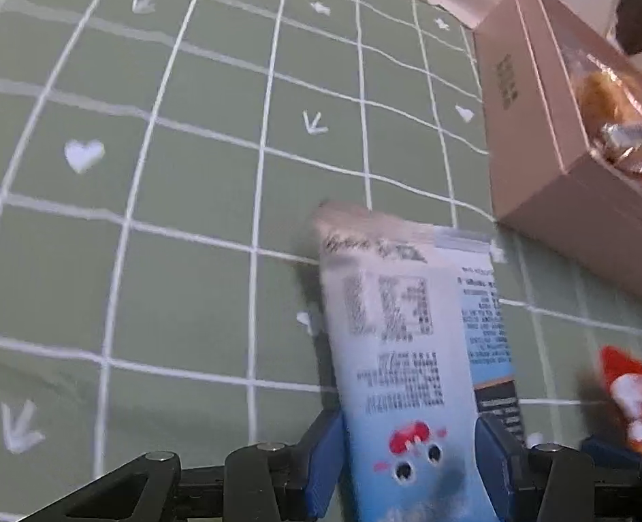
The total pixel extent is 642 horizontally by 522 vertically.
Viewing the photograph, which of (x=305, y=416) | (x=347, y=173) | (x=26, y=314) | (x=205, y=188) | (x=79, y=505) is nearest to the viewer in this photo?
(x=79, y=505)

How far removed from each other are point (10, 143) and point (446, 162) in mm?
212

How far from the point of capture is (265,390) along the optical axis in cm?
16.5

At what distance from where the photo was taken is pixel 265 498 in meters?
0.079

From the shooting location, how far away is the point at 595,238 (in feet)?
0.862

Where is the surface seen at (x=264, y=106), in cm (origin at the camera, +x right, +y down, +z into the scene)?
(-2.7, -7.1, 22.6)

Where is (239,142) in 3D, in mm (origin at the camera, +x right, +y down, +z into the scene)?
(-35, -50, 210)

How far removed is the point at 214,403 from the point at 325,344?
0.048 m

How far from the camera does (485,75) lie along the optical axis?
32.7 cm

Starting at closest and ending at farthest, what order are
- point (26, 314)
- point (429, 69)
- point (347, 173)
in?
point (26, 314), point (347, 173), point (429, 69)

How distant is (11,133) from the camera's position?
0.163 m

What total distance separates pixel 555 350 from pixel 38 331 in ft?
0.762

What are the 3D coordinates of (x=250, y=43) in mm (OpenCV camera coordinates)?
(-39, -111, 242)

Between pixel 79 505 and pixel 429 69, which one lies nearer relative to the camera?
pixel 79 505

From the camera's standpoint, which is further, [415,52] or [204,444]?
[415,52]

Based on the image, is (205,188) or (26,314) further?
(205,188)

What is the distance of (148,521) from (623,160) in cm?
31.2

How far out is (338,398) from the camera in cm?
17.5

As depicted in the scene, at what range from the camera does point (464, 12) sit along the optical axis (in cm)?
37.0

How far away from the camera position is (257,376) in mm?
166

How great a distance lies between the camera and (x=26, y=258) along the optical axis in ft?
0.483

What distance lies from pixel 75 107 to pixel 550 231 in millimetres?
245

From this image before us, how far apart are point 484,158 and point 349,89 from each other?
9.2 cm
